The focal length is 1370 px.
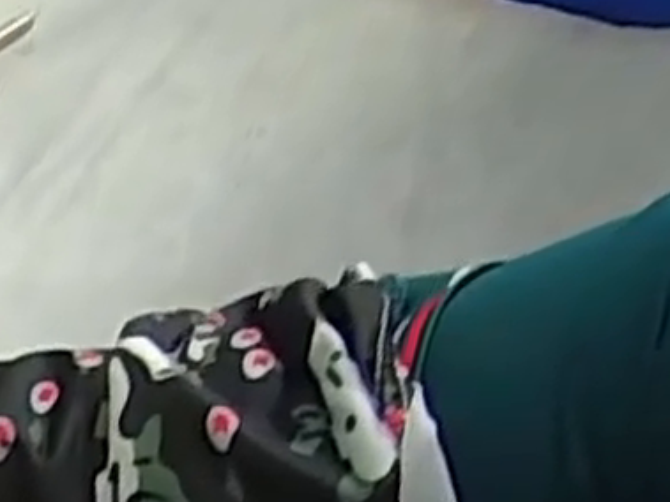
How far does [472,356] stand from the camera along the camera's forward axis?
261 mm

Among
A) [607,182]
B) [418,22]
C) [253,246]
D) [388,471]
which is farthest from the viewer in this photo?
[418,22]

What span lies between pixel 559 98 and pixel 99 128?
8.60 inches

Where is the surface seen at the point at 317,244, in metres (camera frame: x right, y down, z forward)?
(-0.008, -0.003, 0.582)

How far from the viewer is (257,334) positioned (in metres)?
0.284

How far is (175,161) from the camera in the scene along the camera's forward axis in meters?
0.611

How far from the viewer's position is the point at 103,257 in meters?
0.555

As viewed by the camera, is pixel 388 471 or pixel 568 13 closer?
pixel 388 471

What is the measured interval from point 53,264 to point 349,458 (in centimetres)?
32.1

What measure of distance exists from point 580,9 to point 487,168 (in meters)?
0.132

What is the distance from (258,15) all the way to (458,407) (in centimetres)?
48.3

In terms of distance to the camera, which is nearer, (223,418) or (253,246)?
(223,418)

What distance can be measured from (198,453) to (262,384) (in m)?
0.021

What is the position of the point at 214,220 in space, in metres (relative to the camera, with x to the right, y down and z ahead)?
(-0.051, -0.013, 0.583)

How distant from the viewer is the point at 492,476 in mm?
251

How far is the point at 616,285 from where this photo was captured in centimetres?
26.4

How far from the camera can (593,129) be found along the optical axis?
0.659 metres

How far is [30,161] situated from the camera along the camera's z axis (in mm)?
597

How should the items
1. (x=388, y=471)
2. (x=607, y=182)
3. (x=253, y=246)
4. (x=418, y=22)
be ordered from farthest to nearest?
(x=418, y=22)
(x=607, y=182)
(x=253, y=246)
(x=388, y=471)

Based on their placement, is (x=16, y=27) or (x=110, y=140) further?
(x=16, y=27)

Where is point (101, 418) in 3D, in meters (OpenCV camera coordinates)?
(-0.047, 0.034, 0.273)

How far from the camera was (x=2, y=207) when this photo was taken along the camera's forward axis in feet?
1.877
